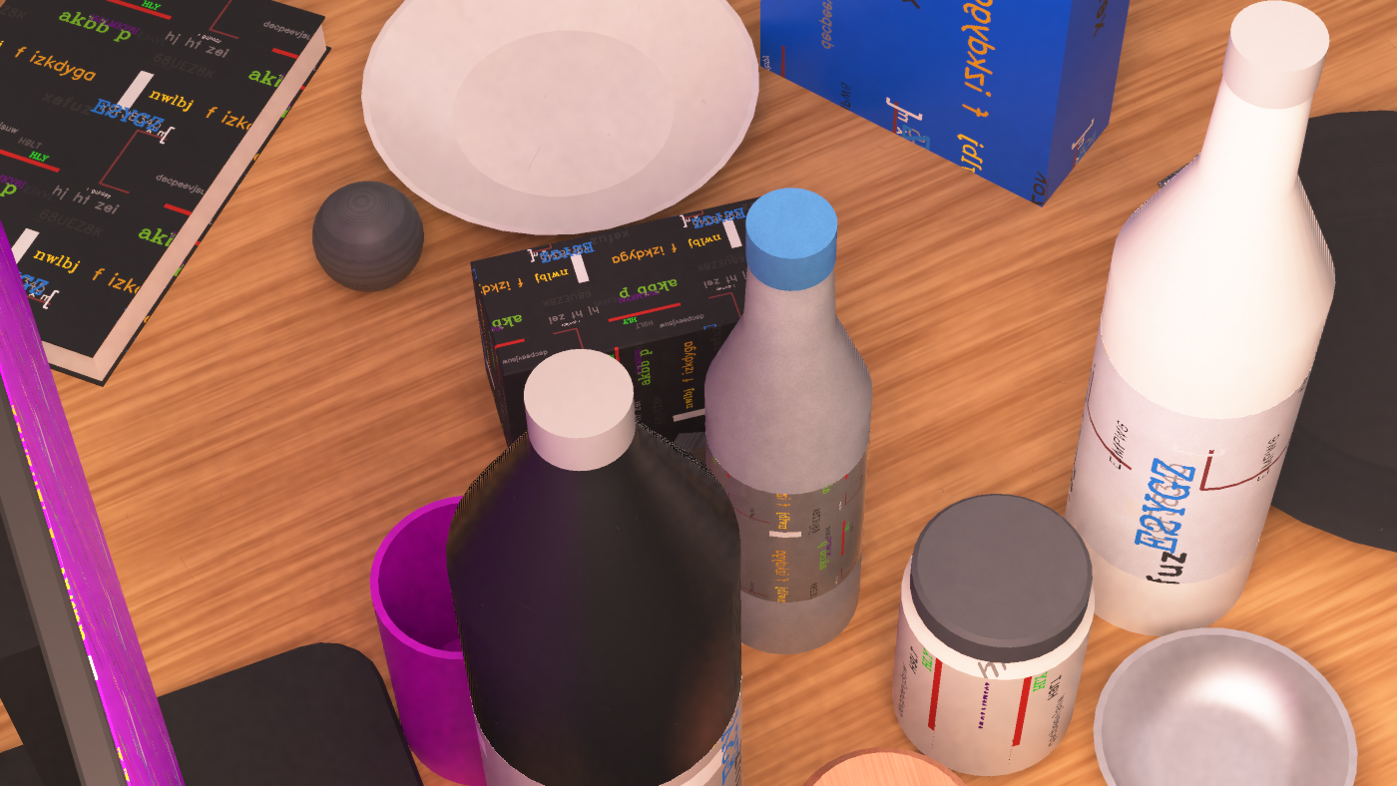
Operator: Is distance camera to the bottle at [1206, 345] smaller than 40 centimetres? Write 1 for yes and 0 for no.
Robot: 0
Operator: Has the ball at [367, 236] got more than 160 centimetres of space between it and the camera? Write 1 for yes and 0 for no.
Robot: 0
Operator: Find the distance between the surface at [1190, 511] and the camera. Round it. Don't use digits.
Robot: Ninety-three centimetres
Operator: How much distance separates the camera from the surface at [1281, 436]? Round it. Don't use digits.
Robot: Ninety-one centimetres
